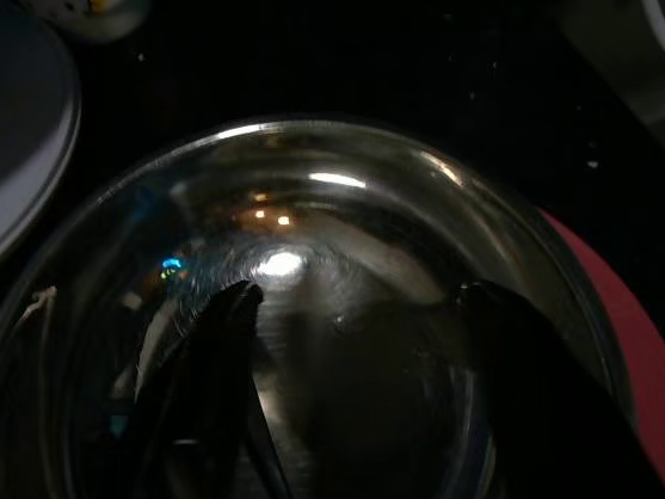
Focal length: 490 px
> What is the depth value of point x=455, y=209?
About 14.6 cm from the camera.
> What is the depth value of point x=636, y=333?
About 18.0 cm from the camera.
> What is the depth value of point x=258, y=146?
About 15.1 cm from the camera.
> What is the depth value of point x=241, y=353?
About 8.9 cm from the camera.
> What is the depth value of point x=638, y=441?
About 6.8 cm from the camera.
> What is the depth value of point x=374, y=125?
About 14.5 cm from the camera.
